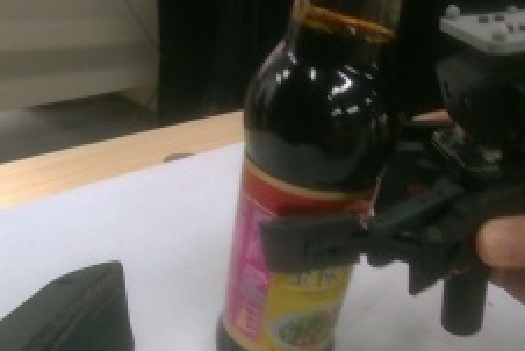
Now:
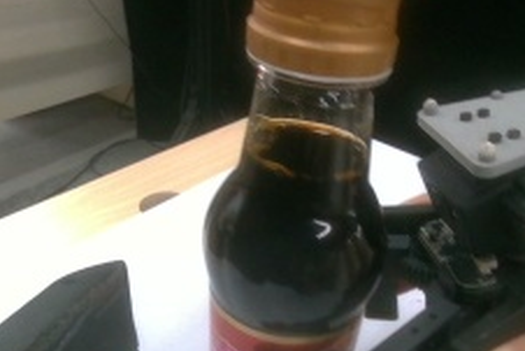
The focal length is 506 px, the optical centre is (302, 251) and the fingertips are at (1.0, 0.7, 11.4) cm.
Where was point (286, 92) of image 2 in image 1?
out of view
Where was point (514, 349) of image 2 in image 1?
[510, 223]
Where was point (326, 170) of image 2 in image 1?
[359, 31]
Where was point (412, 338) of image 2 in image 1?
[419, 205]
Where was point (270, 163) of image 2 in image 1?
[313, 23]
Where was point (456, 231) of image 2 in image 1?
[466, 124]
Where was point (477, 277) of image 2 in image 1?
[482, 164]
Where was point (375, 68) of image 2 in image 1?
out of view
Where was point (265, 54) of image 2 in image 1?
out of view
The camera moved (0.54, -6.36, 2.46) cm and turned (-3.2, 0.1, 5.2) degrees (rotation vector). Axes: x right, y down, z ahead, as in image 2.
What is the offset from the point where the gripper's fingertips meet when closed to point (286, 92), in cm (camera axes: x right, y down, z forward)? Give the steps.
Same point in image 1: out of view, so can't triangulate
Depth ≈ 13.8 cm
Right of the camera = (x − centre x) × depth / focal length = (286 − 302) × 13.8 / 506 = -0.4 cm
Down from the camera = (y − centre y) × depth / focal length = (92 − 251) × 13.8 / 506 = -4.3 cm
Offset = (right, down, depth) − fingertips = (-0.4, -4.3, 13.8) − (1.0, 0.7, 11.4) = (-1.4, -5.0, 2.4) cm
Between the fingers? no
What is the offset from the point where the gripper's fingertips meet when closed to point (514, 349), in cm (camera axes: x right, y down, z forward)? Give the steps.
Same point in image 1: (510, 223)
Lens distortion: small
Without the rotation = (510, 223) rotated by (3.2, -0.1, -5.2) degrees = (505, 176)
Disparity in y = 176 − 349 = -173 px
Pixels from centre = 176 − 251 = -75 px
Depth = (focal length × move down − pixels from centre × move ahead) / disparity = (506 × (-6.36) − (-75) × 2.46) / (-173) = (-3218.16 − (-184.5)) / (-173) = -3033.66 / (-173) = 17.5 cm
Right of the camera = (x − centre x) × depth / focal length = (514 − 302) × 17.5 / 506 = 7.3 cm
Down from the camera = (y − centre y) × depth / focal length = (349 − 251) × 17.5 / 506 = 3.4 cm
Offset = (right, down, depth) − fingertips = (7.3, 3.4, 17.5) − (1.0, 0.7, 11.4) = (6.3, 2.7, 6.1) cm
Between the fingers? no
